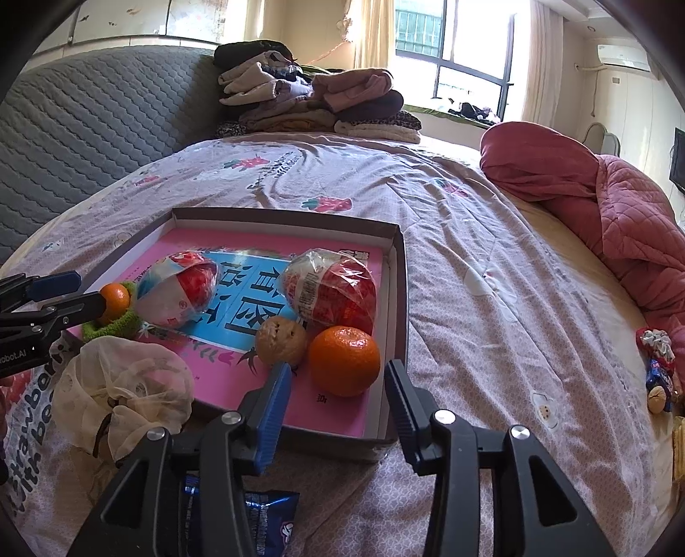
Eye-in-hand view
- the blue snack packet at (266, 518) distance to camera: 8 centimetres
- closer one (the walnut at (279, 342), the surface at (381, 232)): The walnut at (279, 342)
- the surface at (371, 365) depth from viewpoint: 13 centimetres
